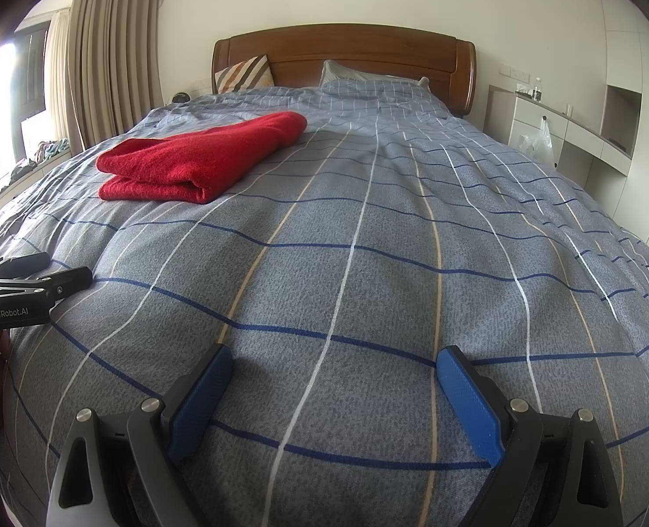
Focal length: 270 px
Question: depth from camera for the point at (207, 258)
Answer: 0.134 m

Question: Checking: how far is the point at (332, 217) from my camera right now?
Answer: 0.168 m

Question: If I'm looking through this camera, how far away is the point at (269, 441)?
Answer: 0.072 m

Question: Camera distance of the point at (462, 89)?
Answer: 1.286 m

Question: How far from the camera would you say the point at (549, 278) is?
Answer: 0.119 m

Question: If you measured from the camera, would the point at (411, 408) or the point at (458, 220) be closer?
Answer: The point at (411, 408)

